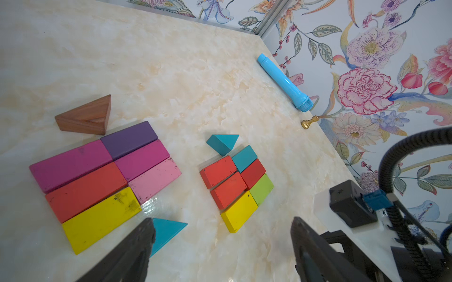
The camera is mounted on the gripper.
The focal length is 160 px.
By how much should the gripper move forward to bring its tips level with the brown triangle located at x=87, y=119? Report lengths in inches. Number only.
4.1
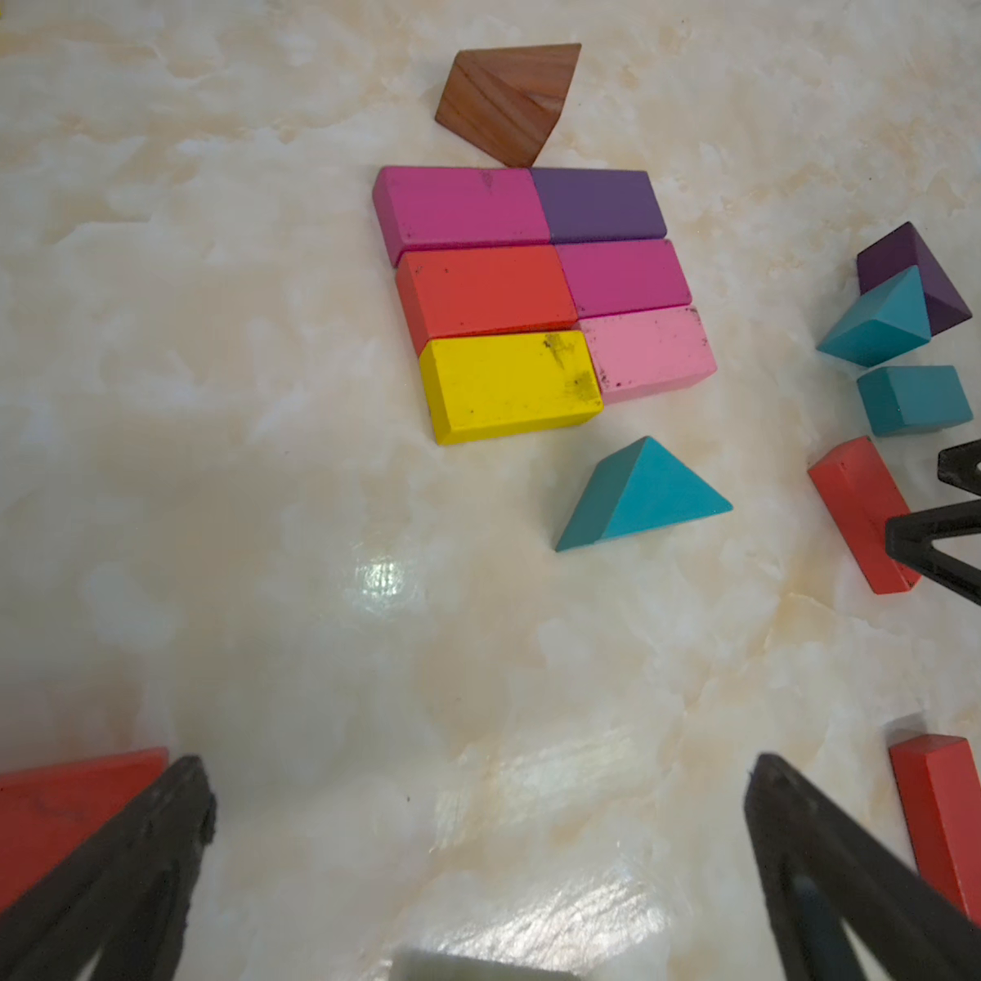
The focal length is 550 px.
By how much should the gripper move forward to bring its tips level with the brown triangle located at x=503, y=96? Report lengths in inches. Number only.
6.9
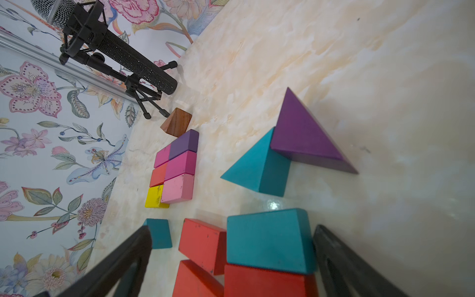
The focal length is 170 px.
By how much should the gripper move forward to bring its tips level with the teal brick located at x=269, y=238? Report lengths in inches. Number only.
0.2
